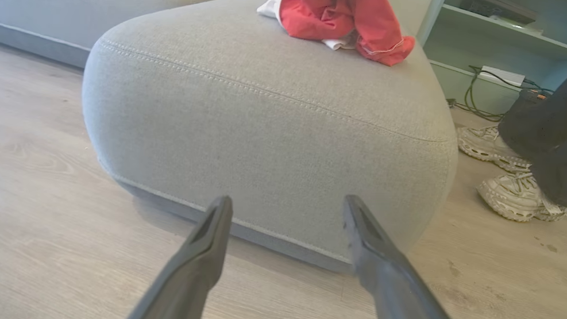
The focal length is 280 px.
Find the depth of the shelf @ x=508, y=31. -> Approximately 143.0 centimeters.
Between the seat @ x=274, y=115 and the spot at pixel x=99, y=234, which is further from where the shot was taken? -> The more distant is the spot at pixel x=99, y=234.
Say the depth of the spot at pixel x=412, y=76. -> Depth: 43.1 centimeters.
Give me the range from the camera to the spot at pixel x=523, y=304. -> 58.2 centimeters from the camera.
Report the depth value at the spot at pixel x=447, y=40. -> That's 160.3 centimeters.
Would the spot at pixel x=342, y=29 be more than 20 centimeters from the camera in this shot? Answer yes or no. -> yes
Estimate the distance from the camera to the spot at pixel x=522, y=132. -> I'd say 96.5 centimeters.
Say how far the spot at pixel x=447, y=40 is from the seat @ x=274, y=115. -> About 169.0 centimeters apart.
